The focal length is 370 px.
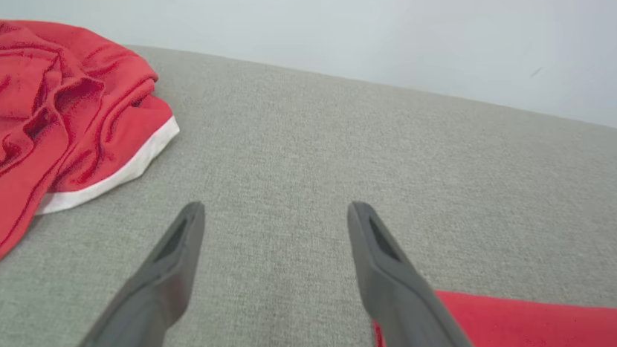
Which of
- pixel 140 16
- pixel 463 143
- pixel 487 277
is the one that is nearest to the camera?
pixel 487 277

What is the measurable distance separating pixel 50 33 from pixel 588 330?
0.392 metres

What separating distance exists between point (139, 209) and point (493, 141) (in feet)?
0.951

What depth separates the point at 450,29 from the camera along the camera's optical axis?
534mm

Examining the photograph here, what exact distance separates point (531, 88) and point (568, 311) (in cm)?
49.3

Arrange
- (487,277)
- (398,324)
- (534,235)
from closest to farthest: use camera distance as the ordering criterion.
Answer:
(398,324) < (487,277) < (534,235)

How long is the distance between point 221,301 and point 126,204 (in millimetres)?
82

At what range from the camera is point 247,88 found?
326 millimetres

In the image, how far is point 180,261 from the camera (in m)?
0.079

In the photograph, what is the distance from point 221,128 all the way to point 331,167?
8.7 cm

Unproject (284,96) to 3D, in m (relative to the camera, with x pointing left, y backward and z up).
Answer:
(0.023, -0.330, 0.070)

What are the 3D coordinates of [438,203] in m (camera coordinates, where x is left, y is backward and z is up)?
(-0.083, -0.244, -0.019)

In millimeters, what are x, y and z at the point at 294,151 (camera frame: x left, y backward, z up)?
(10, -261, 15)

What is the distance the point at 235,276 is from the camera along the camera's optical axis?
17.9 centimetres

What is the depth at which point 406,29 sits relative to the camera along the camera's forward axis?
534 millimetres

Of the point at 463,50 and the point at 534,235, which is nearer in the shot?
the point at 534,235

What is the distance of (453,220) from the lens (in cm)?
23.5

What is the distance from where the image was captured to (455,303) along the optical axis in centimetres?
18.8

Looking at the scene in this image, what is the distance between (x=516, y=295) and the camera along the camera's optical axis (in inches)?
7.93

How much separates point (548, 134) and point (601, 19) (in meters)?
0.296

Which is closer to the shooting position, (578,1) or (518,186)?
(518,186)

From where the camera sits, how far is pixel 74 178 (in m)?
0.189

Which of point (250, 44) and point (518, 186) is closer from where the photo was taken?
point (518, 186)
